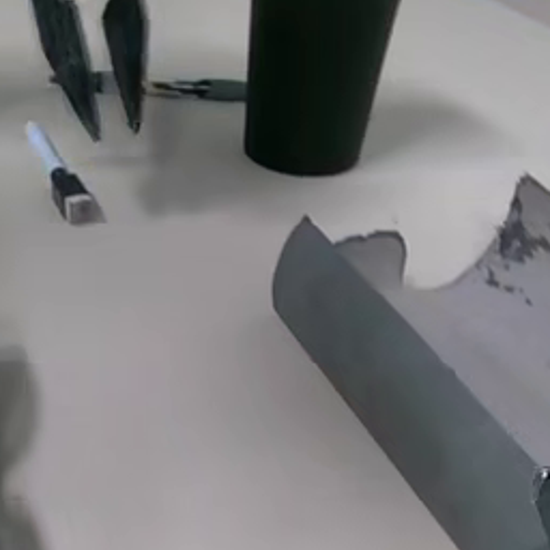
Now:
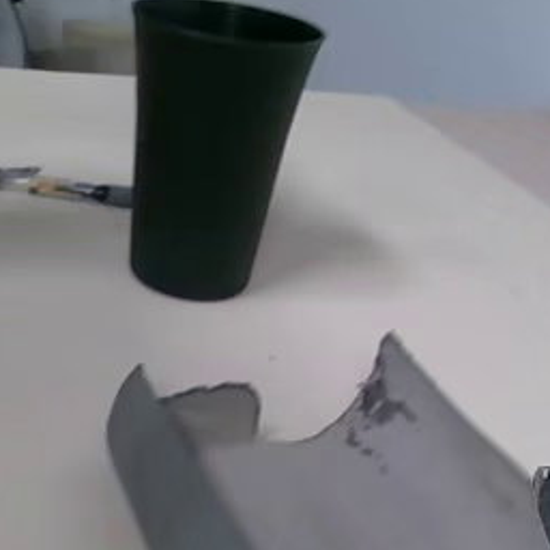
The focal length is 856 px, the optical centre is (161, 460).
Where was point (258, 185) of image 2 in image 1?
[374, 56]
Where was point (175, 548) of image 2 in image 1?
[363, 369]
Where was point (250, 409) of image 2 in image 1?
[398, 256]
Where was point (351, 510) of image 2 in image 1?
[502, 338]
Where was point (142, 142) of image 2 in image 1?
[263, 23]
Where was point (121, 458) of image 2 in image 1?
[291, 304]
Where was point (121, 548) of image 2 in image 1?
[304, 380]
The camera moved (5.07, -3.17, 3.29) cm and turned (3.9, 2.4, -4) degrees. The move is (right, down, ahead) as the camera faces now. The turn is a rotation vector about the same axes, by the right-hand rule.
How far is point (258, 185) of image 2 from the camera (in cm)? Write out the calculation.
Match in image 1: (374, 56)
Lens distortion: small
With the camera's turn undone = (374, 56) rotated by (-3.9, -2.4, 4) degrees = (355, 142)
Disparity in x = 355 - 258 = 97 px
Pixels from centre = 355 - 161 = 194 px
Depth = (focal length * move right - pixels from centre * move ahead) / disparity = (856 * 5.07 - 194 * 3.29) / 97 = (4339.92 - 638.26) / 97 = 3701.66 / 97 = 38.2 cm
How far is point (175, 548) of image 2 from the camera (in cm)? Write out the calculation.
Match in image 1: (363, 369)
Lens distortion: small
With the camera's turn undone = (363, 369) rotated by (-3.9, -2.4, 4) degrees = (328, 441)
Disparity in x = 328 - 175 = 153 px
Pixels from centre = 328 - 161 = 167 px
Depth = (focal length * move right - pixels from centre * move ahead) / disparity = (856 * 5.07 - 167 * 3.29) / 153 = (4339.92 - 549.43) / 153 = 3790.49 / 153 = 24.8 cm
